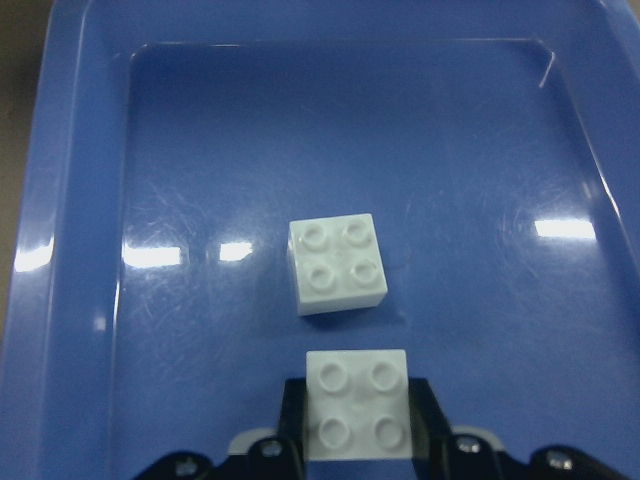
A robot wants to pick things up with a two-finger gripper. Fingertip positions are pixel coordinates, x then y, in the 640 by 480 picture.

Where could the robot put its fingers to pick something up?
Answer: [[263, 277], [400, 264]]

